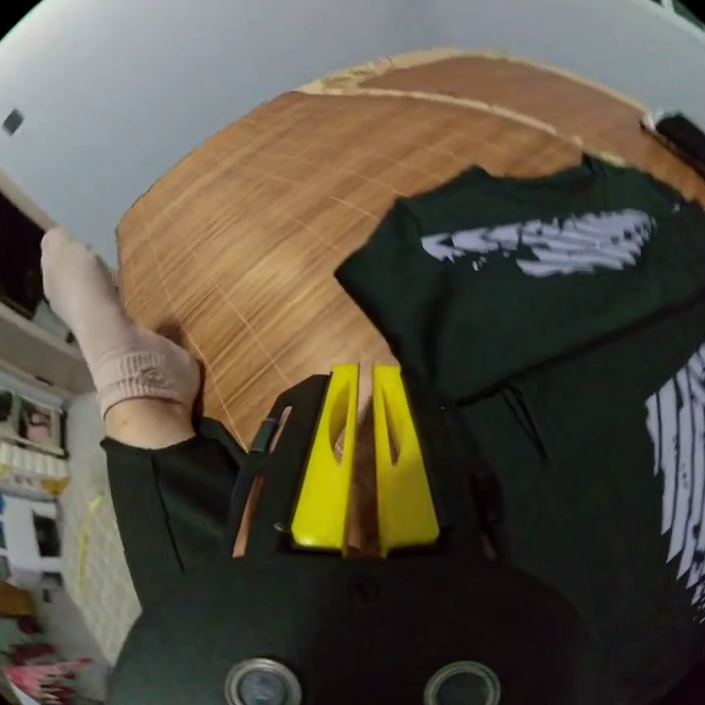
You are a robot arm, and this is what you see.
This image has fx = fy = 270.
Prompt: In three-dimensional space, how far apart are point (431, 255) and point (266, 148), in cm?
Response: ~59.3 centimeters

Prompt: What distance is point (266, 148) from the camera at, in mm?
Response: ~574 millimeters

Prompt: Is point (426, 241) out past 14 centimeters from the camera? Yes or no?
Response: yes

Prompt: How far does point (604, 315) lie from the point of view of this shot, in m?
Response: ~0.205 meters

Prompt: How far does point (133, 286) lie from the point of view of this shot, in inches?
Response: ~18.8 inches

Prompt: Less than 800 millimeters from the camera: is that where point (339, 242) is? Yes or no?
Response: yes

